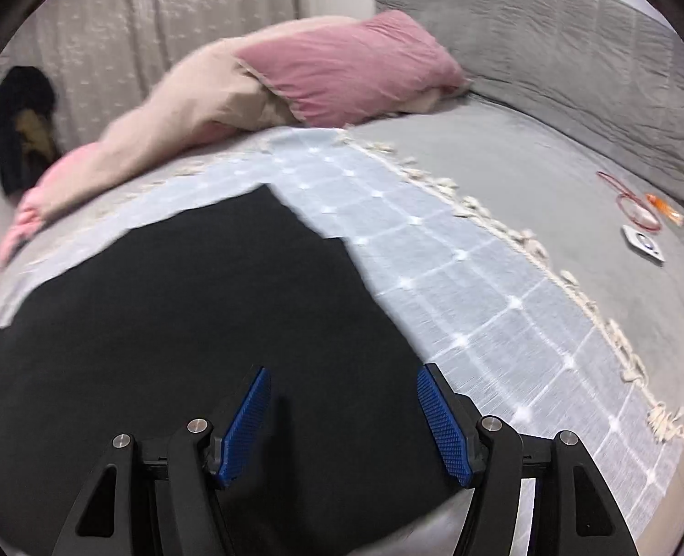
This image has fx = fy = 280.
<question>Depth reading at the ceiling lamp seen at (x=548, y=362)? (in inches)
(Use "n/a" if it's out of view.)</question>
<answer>n/a</answer>
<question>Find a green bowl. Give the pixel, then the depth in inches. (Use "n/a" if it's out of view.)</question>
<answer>n/a</answer>
<question>what depth is the grey bedspread seen at (x=528, y=167) at
(in inches)
(Use "n/a" if it's out of view.)</question>
<answer>16.9 inches</answer>
<question>Please compare the surface at (x=303, y=295) and the surface at (x=218, y=142) and say which is nearer to the camera.</question>
<answer>The surface at (x=303, y=295)</answer>
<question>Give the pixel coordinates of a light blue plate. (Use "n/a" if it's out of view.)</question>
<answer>n/a</answer>
<question>Tell me how far it is between the surface at (x=165, y=104) and the pink pillow seen at (x=349, y=66). (in inches)
(Use "n/a" if it's out of view.)</question>
<answer>17.9 inches</answer>
<question>How far off is the surface at (x=180, y=507) from whoever took this picture? (in inches)</question>
<answer>1.5 inches</answer>
